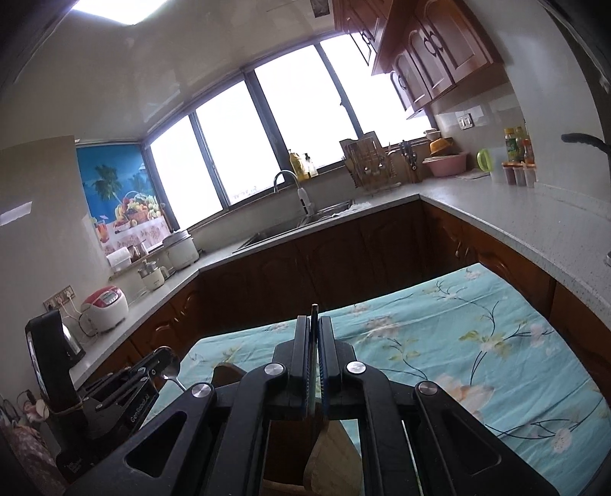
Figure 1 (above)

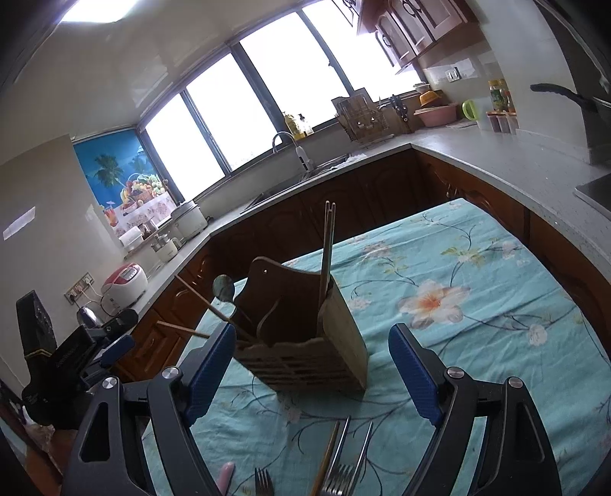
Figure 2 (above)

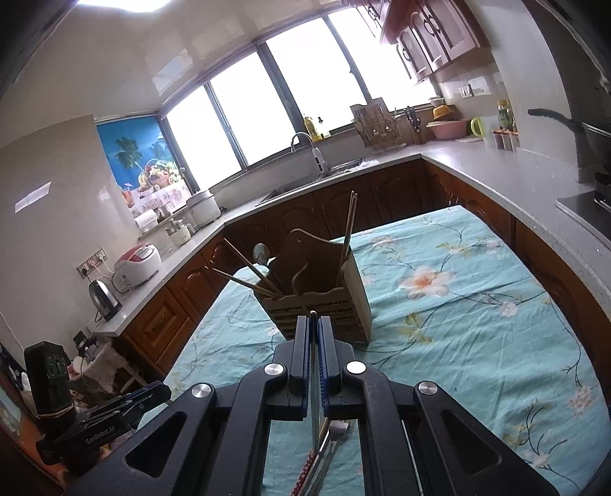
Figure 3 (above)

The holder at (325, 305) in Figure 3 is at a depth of 0.30 m.
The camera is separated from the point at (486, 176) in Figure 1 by 0.85 m.
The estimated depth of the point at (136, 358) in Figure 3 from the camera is 0.82 m.
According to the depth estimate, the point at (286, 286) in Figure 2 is 0.25 m from the camera.
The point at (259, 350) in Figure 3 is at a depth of 0.39 m.
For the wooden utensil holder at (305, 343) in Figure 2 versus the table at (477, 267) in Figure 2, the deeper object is the table.
